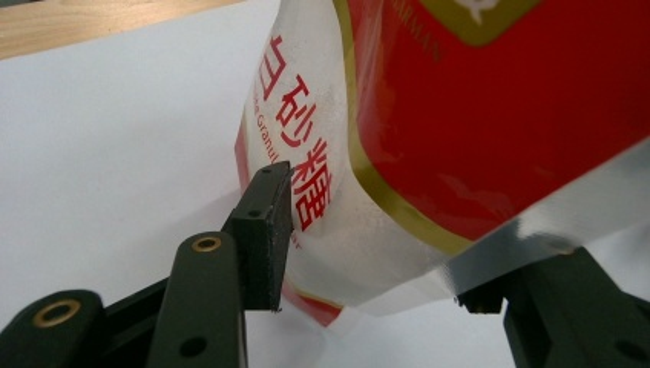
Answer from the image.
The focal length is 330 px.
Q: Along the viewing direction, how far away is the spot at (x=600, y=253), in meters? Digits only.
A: 0.26
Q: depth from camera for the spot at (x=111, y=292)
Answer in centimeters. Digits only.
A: 17
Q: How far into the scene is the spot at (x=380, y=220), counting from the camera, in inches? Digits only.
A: 3
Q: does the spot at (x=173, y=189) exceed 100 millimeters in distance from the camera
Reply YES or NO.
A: YES
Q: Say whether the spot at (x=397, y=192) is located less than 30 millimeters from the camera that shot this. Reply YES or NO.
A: NO
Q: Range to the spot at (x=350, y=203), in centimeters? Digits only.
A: 8
